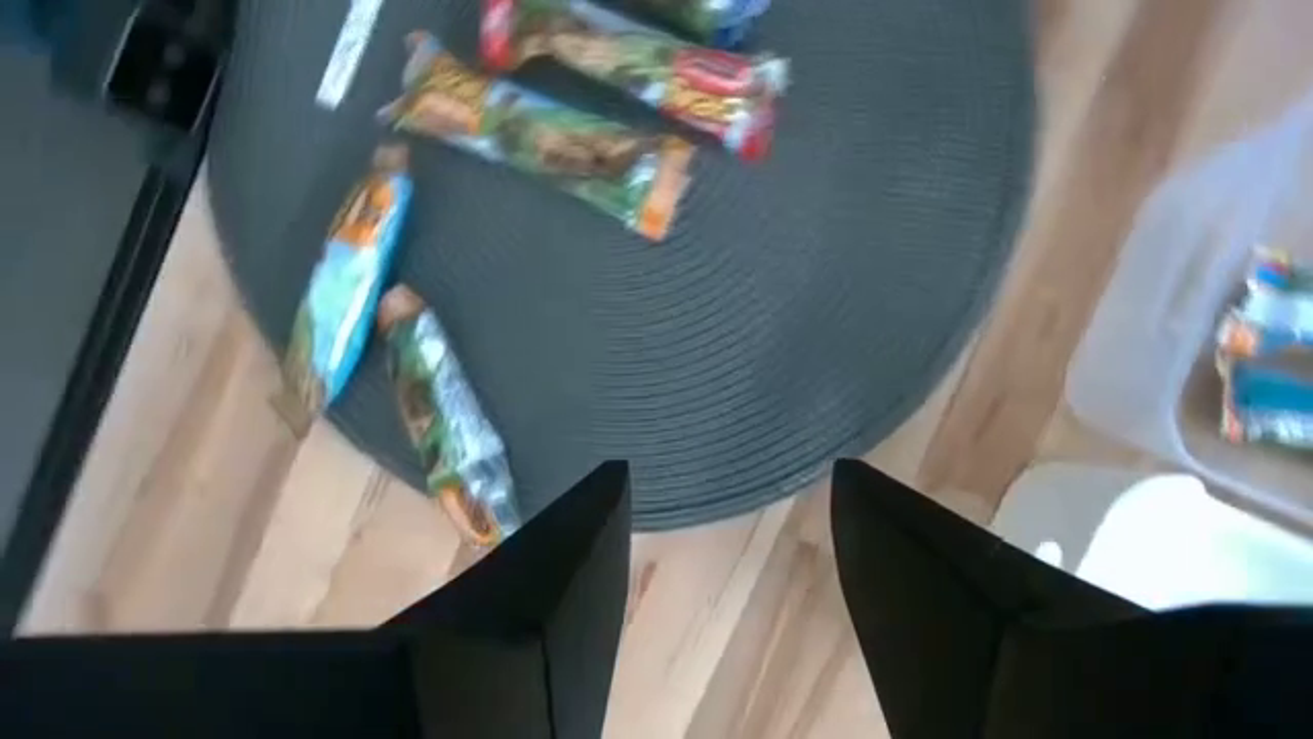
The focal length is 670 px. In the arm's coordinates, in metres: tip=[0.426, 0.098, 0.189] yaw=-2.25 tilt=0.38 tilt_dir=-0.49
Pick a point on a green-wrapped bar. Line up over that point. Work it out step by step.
Green-wrapped bar: at (446, 430)
Spot straight below the gripper: (719, 420)
Offset right in the image: about -0.114 m
Offset up in the image: about -0.003 m
Image right, in the arm's axes = (cos(yaw), sin(yaw)) = (cos(-2.25), sin(-2.25)) = (-0.628, -0.778)
Image up, in the arm's axes = (-sin(yaw), cos(yaw)) = (0.778, -0.628)
Move = offset right * image right + offset up * image up = -0.114 * (-0.628, -0.778) + (-0.003) * (0.778, -0.628) = (0.069, 0.091) m
Target = tip + move = (0.426, 0.098) + (0.069, 0.091) = (0.495, 0.189) m
Distance to move = sqrt(0.069^2 + 0.091^2) = 0.114 m
Lined up before moving (within 0.02 m)? 0.114 >= 0.02, so no
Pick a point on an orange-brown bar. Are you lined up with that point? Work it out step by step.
Orange-brown bar: at (550, 140)
Spot straight below the gripper: (719, 420)
Offset right in the image: about -0.071 m
Offset up in the image: about 0.118 m
Image right, in the arm's axes = (cos(yaw), sin(yaw)) = (cos(-2.25), sin(-2.25)) = (-0.628, -0.778)
Image up, in the arm's axes = (-sin(yaw), cos(yaw)) = (0.778, -0.628)
Move = offset right * image right + offset up * image up = -0.071 * (-0.628, -0.778) + 0.118 * (0.778, -0.628) = (0.136, -0.019) m
Target = tip + move = (0.426, 0.098) + (0.136, -0.019) = (0.562, 0.079) m
Distance to move = sqrt(0.136^2 + (-0.019)^2) = 0.137 m
Lined up (within 0.02 m)? 0.137 >= 0.02, so no
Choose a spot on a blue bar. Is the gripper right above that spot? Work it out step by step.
Blue bar: at (343, 278)
Spot straight below the gripper: (719, 420)
Offset right in the image: about -0.152 m
Offset up in the image: about 0.059 m
Image right, in the arm's axes = (cos(yaw), sin(yaw)) = (cos(-2.25), sin(-2.25)) = (-0.628, -0.778)
Image up, in the arm's axes = (-sin(yaw), cos(yaw)) = (0.778, -0.628)
Move = offset right * image right + offset up * image up = -0.152 * (-0.628, -0.778) + 0.059 * (0.778, -0.628) = (0.141, 0.081) m
Target = tip + move = (0.426, 0.098) + (0.141, 0.081) = (0.567, 0.179) m
Distance to move = sqrt(0.141^2 + 0.081^2) = 0.163 m
Lined up (within 0.02 m)? 0.163 >= 0.02, so no
